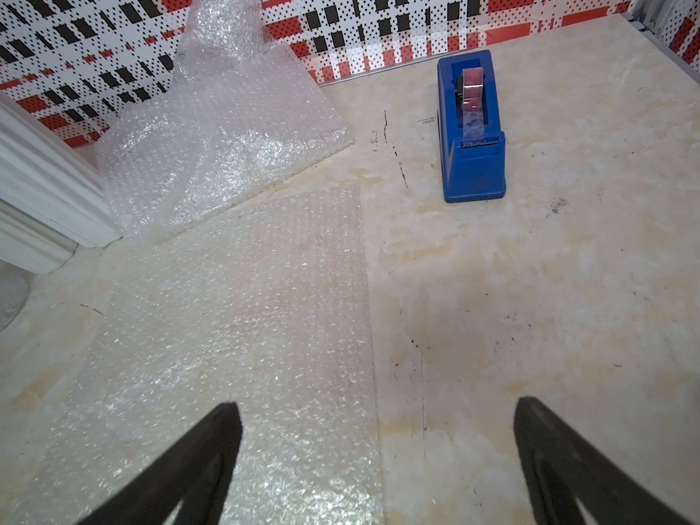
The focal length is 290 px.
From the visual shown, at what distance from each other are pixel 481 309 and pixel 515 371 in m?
0.052

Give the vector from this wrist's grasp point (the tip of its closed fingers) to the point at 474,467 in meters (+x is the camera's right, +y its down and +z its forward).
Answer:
(0.078, 0.085, 0.105)

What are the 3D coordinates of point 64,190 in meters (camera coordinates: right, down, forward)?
(-0.319, -0.076, 0.357)

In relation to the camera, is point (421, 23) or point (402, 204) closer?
point (402, 204)

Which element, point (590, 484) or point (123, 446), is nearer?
point (590, 484)

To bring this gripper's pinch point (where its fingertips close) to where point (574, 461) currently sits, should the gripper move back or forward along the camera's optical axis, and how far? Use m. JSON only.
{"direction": "back", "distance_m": 0.030}

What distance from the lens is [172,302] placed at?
34.8 centimetres

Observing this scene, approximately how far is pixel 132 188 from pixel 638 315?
525 millimetres

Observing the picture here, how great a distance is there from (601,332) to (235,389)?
1.025ft

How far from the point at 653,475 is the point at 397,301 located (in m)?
0.202

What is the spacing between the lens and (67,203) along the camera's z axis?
0.364 meters

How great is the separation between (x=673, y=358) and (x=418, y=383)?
0.187 m

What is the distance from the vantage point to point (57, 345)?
363 millimetres

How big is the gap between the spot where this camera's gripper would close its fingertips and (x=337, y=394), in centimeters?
16.4

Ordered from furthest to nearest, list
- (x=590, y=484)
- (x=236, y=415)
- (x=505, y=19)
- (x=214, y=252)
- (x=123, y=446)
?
1. (x=505, y=19)
2. (x=214, y=252)
3. (x=123, y=446)
4. (x=236, y=415)
5. (x=590, y=484)

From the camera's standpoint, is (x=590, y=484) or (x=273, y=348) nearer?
(x=590, y=484)

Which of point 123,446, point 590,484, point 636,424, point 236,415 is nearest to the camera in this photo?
point 590,484

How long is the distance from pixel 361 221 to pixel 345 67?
1.096ft

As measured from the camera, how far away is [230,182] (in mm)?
372

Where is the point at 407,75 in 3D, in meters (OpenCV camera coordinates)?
(0.095, -0.285, 0.469)

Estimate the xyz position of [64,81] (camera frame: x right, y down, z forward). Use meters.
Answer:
(-0.474, -0.283, 0.530)

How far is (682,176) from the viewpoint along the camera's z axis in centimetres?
25.8

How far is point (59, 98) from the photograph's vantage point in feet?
1.812

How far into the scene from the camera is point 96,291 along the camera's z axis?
1.281 feet

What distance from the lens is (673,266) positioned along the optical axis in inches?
8.82

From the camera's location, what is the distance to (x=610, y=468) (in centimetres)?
6.2

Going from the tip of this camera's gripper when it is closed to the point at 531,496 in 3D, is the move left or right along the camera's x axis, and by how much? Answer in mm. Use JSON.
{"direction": "right", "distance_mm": 45}
